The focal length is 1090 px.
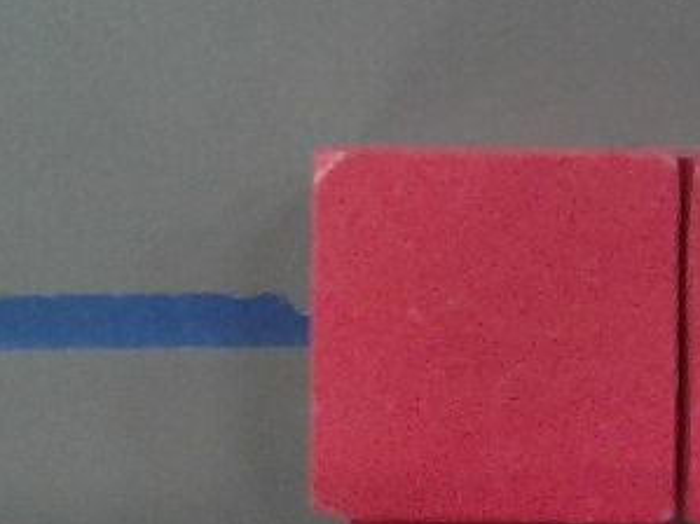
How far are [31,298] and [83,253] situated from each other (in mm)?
12

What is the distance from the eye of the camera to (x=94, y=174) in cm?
20.0

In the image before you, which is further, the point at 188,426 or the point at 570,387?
the point at 188,426

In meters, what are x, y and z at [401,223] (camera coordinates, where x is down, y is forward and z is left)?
(-0.005, 0.147, -0.007)

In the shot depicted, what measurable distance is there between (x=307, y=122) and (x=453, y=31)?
0.101ft

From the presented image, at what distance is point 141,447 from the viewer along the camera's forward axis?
206mm

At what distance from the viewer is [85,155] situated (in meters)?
0.199

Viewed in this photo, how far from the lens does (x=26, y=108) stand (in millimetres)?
199

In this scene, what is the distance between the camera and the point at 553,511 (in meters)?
0.148

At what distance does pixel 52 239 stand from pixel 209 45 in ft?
0.148

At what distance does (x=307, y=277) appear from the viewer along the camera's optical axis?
0.199 metres

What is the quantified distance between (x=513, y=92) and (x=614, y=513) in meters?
0.078

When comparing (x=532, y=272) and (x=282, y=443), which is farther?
(x=282, y=443)

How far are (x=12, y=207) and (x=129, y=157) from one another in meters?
0.023

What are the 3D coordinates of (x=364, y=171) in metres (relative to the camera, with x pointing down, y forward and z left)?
(-0.012, 0.147, -0.002)

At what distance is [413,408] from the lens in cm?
14.9

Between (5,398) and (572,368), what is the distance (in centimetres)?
11.0

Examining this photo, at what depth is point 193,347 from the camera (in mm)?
202

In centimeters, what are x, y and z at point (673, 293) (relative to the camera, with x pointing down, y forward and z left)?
(0.4, 14.5, -4.4)

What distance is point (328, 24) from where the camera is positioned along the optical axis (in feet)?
0.631

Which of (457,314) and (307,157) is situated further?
(307,157)
